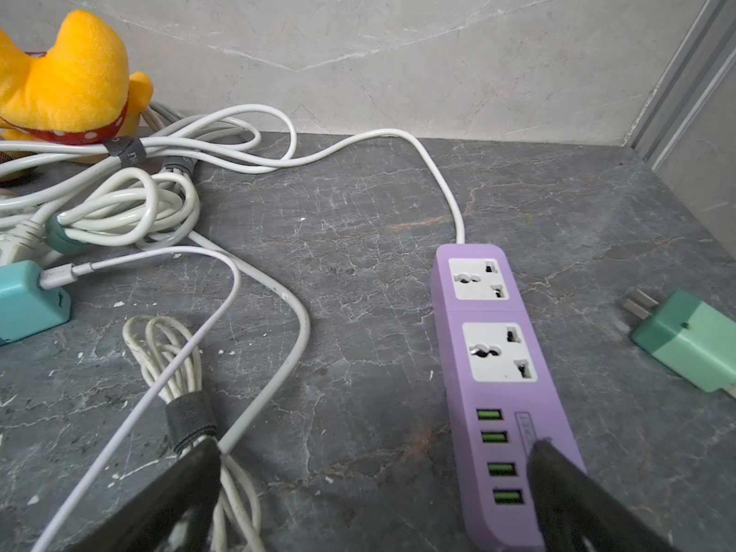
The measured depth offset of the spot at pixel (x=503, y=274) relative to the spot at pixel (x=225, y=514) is 0.06 m.
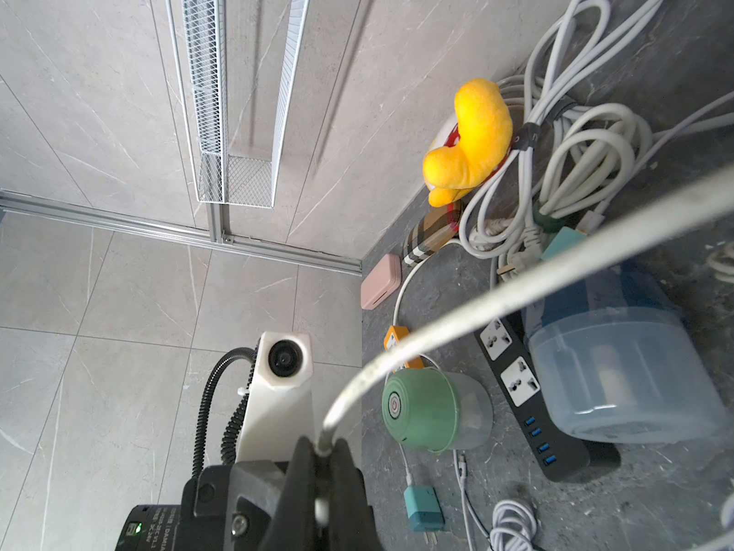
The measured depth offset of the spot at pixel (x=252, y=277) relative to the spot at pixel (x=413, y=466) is 0.32 m.
